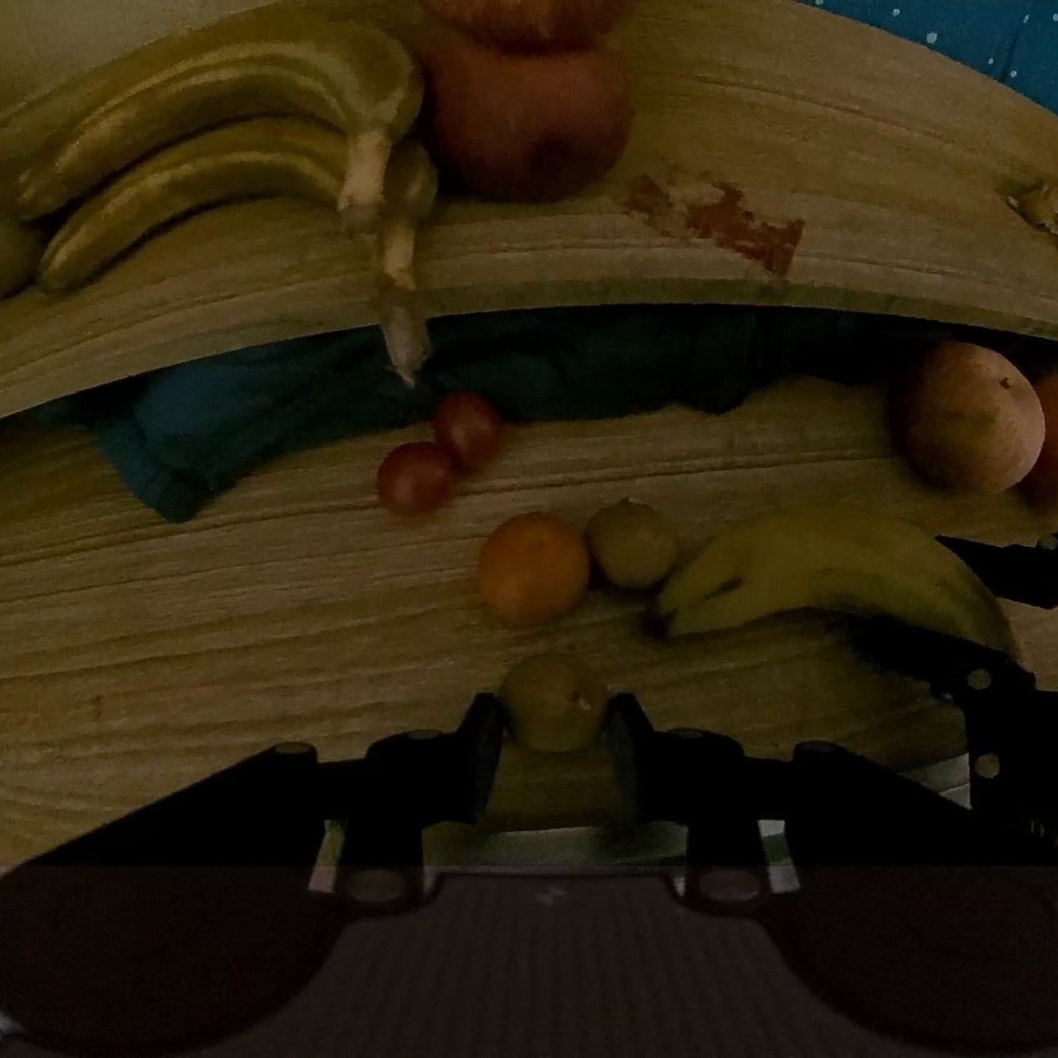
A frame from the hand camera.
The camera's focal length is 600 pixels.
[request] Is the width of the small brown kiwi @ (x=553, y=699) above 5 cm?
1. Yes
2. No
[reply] 2
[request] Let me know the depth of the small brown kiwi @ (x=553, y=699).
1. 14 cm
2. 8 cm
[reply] 1
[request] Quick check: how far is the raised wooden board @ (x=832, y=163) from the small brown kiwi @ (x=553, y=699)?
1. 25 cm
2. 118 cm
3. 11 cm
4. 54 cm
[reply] 1
